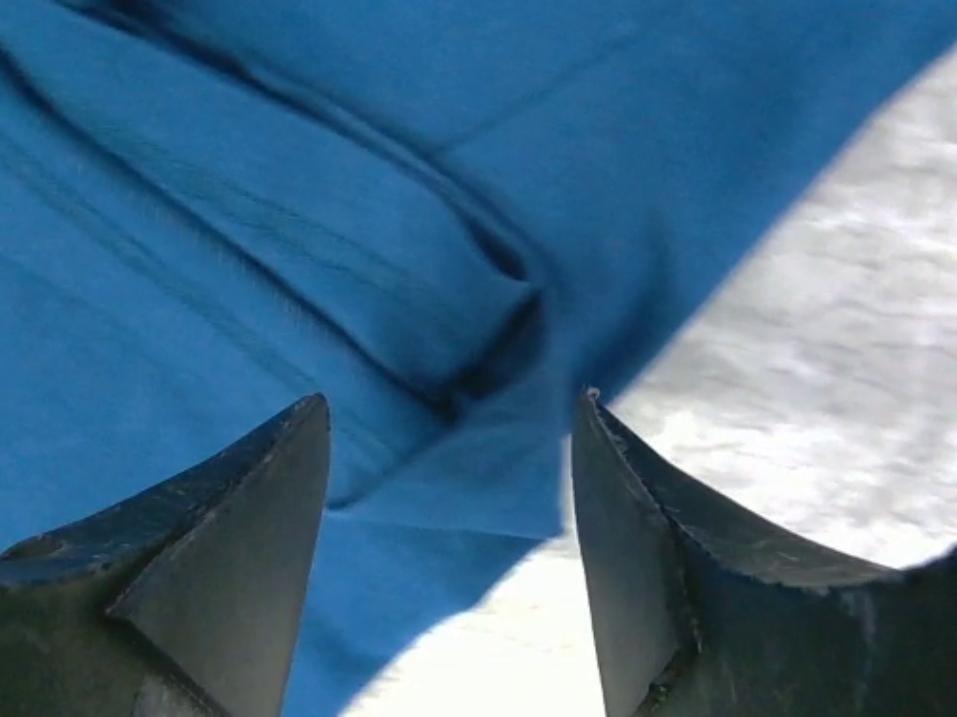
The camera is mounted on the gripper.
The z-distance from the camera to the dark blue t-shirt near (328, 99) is 5.6 in.
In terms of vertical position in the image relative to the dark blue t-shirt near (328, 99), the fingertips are further down.
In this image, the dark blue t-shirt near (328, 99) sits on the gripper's left.
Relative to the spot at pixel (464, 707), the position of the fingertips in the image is higher.
